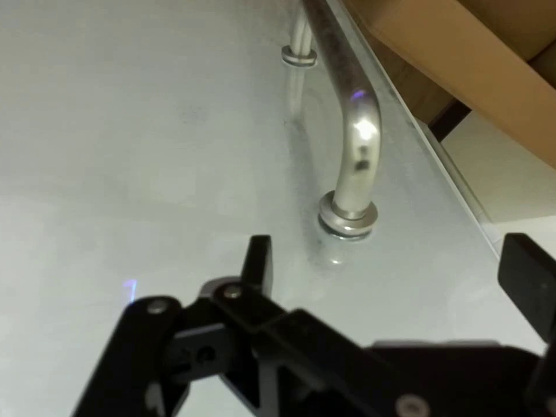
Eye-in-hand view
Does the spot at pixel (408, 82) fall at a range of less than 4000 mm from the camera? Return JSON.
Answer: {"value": true}
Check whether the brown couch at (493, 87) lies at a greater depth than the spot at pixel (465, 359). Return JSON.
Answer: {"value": true}
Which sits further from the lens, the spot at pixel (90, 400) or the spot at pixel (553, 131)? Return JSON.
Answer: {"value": "spot at pixel (553, 131)"}
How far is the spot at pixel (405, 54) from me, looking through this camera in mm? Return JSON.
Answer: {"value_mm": 650}
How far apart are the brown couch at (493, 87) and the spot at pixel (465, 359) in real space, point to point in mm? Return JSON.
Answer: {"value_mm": 745}
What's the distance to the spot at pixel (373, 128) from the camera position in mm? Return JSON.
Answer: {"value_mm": 210}
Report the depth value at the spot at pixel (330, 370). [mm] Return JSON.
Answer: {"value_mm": 79}
